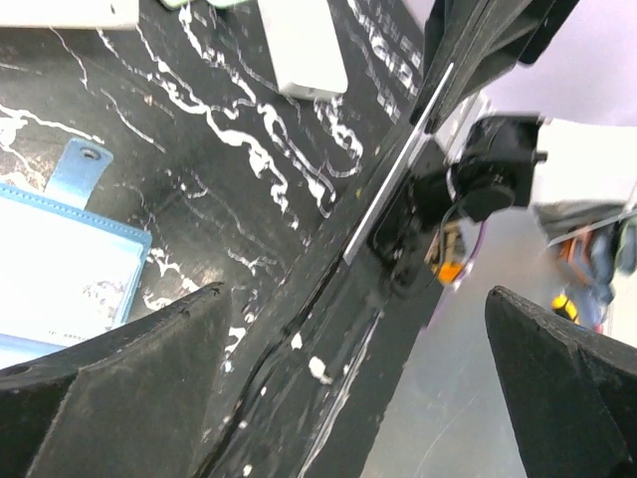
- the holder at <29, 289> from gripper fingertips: 19.0 centimetres
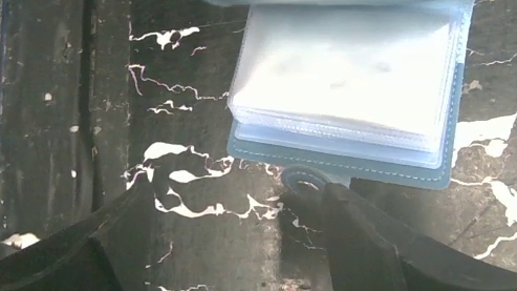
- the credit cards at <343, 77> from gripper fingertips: 7.5 centimetres
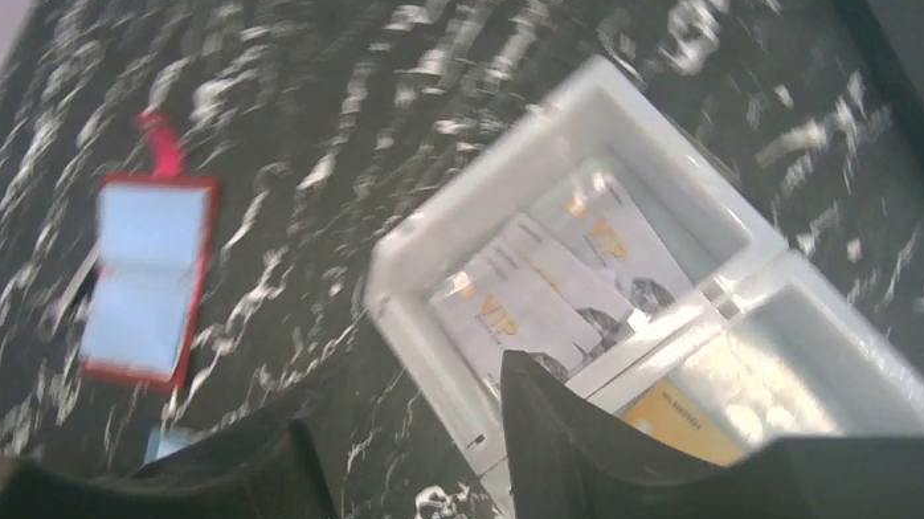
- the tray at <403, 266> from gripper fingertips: 16.3 centimetres
